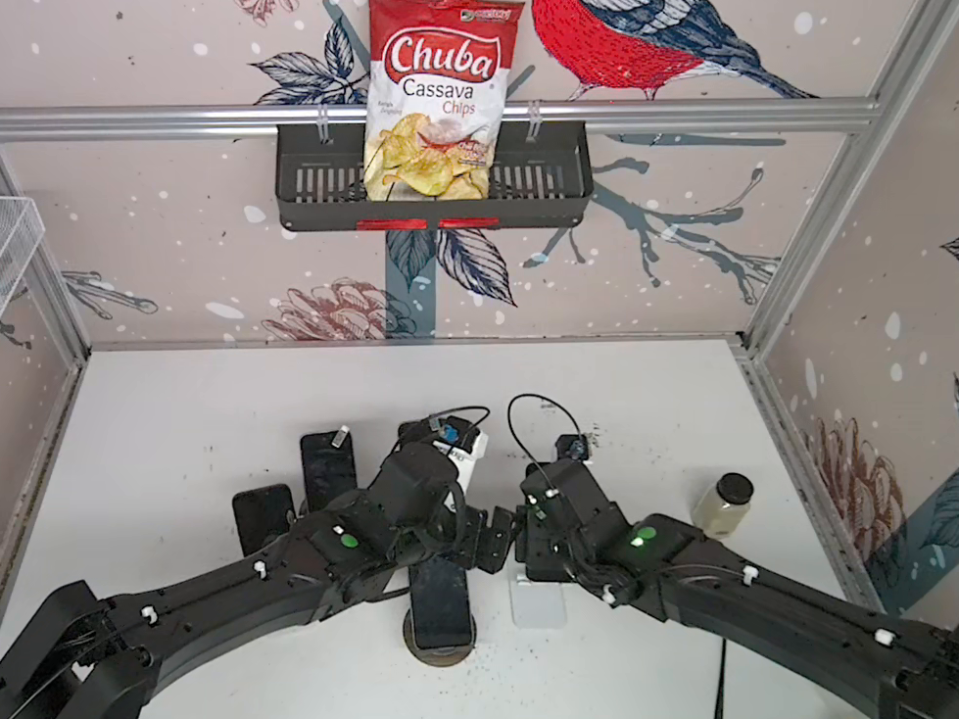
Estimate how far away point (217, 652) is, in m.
0.514
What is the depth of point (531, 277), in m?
1.193
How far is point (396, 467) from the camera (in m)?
0.623
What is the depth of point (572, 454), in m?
0.770
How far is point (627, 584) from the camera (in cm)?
59.9
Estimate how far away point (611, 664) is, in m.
0.878
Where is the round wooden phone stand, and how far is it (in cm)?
(441, 657), 87.6 cm
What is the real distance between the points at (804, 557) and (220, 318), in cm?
96.9
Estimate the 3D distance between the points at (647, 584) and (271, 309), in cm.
82.4
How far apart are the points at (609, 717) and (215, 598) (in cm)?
55.4
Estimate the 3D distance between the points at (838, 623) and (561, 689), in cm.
43.3
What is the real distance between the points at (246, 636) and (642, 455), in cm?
75.0
